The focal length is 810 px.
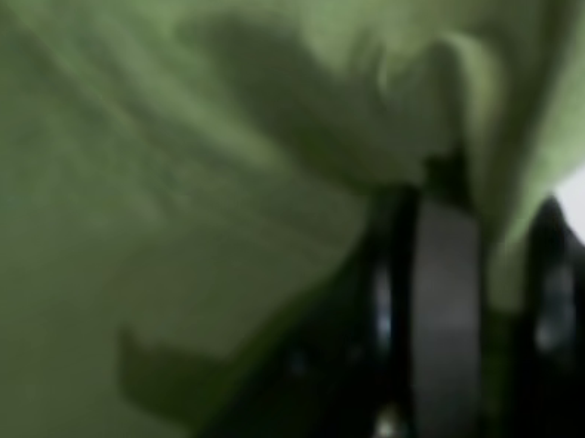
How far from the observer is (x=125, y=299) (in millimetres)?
153

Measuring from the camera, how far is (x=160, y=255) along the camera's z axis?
151 mm

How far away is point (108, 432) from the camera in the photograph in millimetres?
152

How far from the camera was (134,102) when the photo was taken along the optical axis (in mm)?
149

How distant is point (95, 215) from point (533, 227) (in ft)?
0.274

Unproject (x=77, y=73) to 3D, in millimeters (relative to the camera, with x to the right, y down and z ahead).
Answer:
(-35, -25, 152)

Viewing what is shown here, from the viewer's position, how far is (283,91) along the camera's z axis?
141mm

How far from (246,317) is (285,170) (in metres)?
0.026

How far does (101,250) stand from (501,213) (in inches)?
3.08

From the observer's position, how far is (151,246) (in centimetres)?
15.2

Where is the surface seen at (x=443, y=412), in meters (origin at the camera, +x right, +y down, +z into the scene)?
(0.017, 0.022, 0.092)

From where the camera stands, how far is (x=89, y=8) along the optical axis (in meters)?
0.153

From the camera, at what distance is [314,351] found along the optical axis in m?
0.086

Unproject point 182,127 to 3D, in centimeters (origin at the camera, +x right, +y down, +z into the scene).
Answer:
(-1.7, -1.5, 14.8)

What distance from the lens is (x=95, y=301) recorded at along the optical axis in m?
0.154
